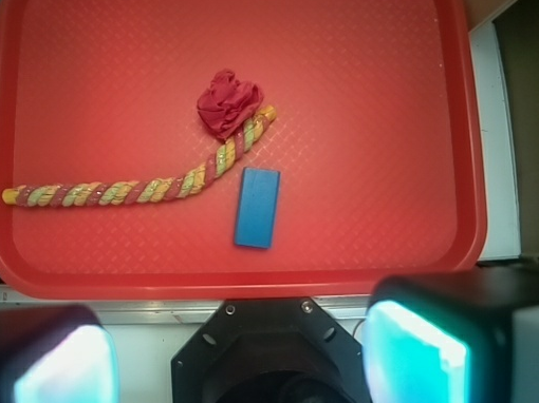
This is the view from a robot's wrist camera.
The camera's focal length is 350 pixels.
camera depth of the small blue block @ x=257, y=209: 269 mm
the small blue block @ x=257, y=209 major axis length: 60 mm
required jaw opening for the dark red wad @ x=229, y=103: 45 mm
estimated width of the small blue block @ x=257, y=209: 30 mm
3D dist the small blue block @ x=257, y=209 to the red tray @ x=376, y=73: 153 mm
